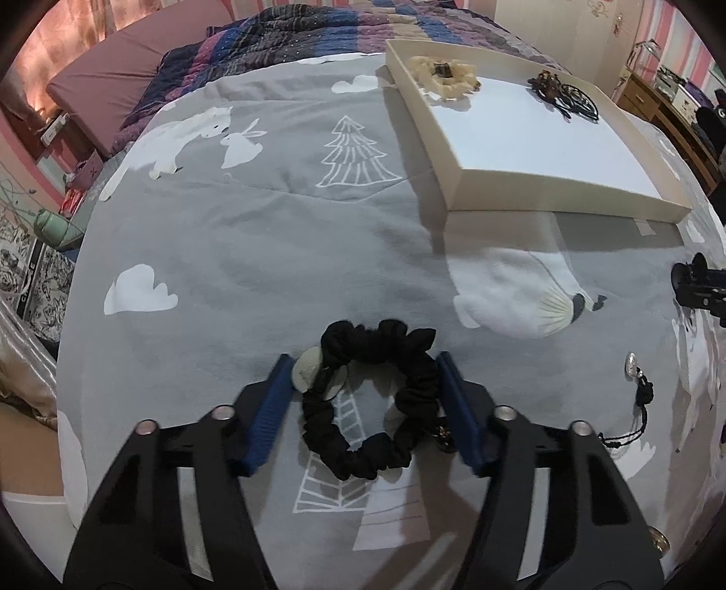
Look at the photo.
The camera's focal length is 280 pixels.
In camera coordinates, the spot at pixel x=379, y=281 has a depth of 13.9 cm.
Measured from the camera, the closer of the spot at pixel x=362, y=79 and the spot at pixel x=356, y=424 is the spot at pixel x=356, y=424.
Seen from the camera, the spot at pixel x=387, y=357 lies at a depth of 11.5 cm.
